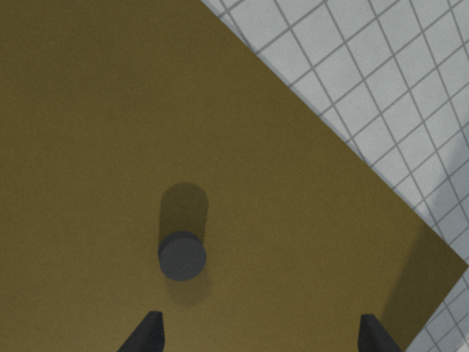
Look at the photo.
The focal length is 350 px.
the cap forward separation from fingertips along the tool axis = 7.3 cm
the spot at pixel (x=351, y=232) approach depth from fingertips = 12.4 cm
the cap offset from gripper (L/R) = left: 4.5 cm
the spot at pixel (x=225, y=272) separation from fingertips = 10.1 cm
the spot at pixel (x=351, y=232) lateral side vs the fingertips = right
